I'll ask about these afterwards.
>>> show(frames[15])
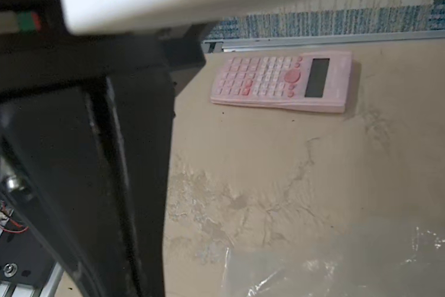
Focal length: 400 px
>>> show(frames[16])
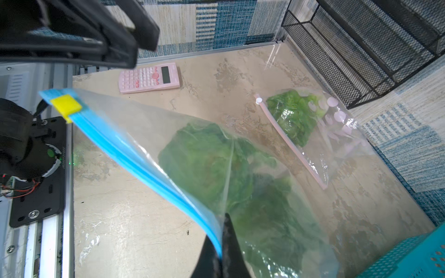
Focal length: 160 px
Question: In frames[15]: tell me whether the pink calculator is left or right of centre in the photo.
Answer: right

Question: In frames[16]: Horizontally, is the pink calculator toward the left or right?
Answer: left

